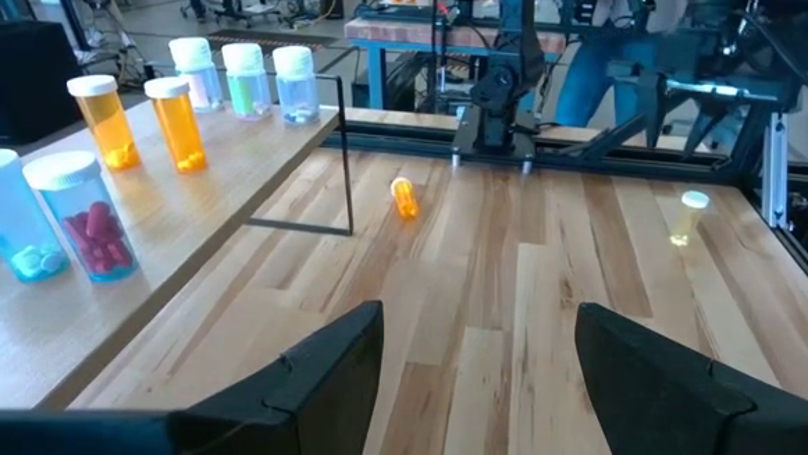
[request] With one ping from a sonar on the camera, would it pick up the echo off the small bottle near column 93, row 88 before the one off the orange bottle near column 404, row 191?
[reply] Yes
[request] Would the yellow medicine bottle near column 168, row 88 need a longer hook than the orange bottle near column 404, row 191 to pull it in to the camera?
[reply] No
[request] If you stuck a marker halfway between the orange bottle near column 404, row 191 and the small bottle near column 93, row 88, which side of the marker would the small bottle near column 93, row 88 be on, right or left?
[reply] Left
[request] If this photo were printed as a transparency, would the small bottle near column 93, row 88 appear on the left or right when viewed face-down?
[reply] Right
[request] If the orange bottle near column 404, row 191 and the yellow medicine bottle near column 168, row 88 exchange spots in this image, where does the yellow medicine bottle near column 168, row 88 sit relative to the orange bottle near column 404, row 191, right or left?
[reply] Right
